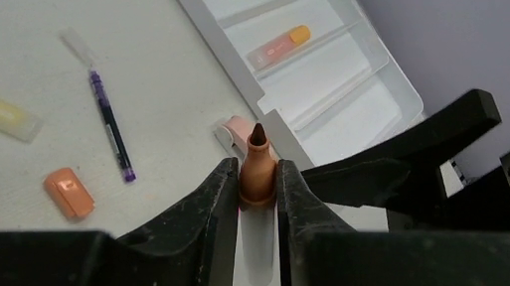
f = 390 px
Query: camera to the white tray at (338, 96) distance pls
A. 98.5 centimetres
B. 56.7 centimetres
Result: B.
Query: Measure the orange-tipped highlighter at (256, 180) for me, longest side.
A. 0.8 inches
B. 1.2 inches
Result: B.
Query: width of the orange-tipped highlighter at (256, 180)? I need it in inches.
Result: 0.4 inches.
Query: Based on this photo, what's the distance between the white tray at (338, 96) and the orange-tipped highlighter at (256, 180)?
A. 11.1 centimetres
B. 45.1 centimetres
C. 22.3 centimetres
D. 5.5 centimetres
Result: B.
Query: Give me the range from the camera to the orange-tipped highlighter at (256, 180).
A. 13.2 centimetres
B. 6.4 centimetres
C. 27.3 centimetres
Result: A.
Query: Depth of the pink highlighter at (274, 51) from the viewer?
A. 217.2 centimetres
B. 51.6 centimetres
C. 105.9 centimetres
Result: B.
